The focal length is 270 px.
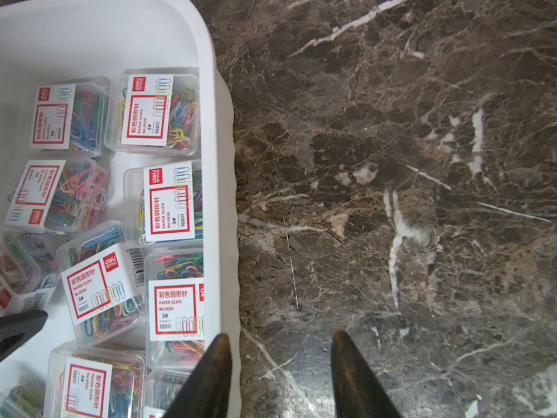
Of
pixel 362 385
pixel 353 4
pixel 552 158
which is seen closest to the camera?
pixel 362 385

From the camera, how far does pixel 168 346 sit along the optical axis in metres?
0.174

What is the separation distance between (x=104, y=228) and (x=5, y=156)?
116mm

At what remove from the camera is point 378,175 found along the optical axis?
17.8cm

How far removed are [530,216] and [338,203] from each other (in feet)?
0.372

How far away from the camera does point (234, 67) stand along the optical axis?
20.1 centimetres

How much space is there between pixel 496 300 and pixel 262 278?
0.481 ft

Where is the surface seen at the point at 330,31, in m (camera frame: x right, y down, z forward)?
(0.038, -0.120, 0.187)

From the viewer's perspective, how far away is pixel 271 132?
7.64 inches

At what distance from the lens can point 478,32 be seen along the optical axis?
0.551 feet

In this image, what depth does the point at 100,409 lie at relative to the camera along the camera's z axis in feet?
0.584

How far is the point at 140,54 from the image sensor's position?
182 mm

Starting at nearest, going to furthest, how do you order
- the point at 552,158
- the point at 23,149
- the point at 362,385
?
the point at 362,385
the point at 552,158
the point at 23,149

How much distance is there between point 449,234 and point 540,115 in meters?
0.087

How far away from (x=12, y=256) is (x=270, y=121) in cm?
20.4

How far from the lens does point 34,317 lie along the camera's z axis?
0.188 metres

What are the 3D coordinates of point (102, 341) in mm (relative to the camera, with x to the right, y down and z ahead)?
(-121, 85, 188)

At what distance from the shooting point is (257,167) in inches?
7.69

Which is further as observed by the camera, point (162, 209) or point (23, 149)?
point (23, 149)

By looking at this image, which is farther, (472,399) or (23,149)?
(23,149)

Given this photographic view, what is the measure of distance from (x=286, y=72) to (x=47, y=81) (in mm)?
187

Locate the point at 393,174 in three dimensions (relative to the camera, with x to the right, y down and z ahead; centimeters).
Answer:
(7.7, -2.2, 17.6)

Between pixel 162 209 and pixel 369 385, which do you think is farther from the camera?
pixel 162 209
